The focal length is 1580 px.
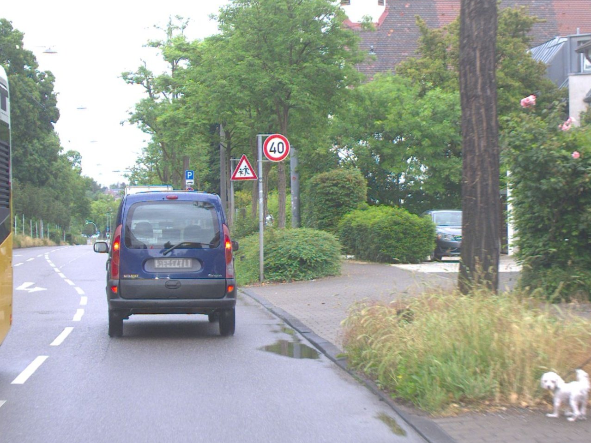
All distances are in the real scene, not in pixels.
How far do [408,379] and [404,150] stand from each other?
44734 mm

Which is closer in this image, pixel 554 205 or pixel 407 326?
pixel 407 326

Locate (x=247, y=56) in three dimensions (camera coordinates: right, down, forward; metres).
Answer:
(-1.10, -3.79, 36.42)

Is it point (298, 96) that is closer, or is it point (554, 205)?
point (554, 205)

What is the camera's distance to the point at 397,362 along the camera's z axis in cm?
1306

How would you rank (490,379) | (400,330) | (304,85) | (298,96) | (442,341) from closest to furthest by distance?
(490,379) → (442,341) → (400,330) → (304,85) → (298,96)

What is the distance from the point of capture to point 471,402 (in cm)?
1155

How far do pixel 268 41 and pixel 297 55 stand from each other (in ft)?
4.13

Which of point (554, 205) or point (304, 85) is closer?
point (554, 205)

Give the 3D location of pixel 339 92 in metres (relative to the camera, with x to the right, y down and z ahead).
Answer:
(1.01, -2.97, 36.54)

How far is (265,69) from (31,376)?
71.0ft

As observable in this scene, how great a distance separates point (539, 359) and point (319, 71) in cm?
2444

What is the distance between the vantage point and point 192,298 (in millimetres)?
18946

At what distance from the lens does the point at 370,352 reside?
50.2ft

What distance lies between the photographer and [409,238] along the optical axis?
4081cm

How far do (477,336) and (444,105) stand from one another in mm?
46350

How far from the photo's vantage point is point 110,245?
21.4 metres

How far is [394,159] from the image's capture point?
192ft

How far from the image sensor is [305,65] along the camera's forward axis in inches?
1453

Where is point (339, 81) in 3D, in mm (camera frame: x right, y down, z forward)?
(993, -3169, 36035)

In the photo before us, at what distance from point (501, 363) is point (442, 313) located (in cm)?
94

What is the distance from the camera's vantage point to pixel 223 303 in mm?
18986

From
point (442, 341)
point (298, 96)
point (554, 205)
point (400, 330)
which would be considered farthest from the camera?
point (298, 96)
